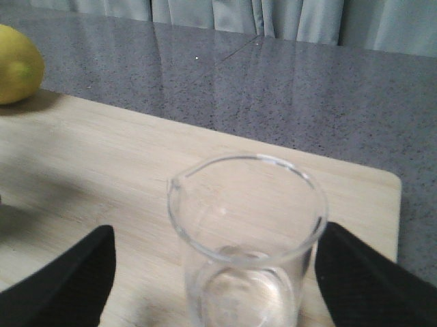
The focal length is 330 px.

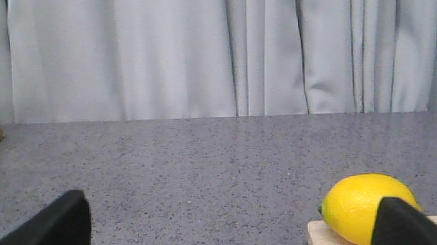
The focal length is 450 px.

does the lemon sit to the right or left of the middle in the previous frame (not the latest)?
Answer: left
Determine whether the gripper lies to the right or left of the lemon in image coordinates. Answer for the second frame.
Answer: left
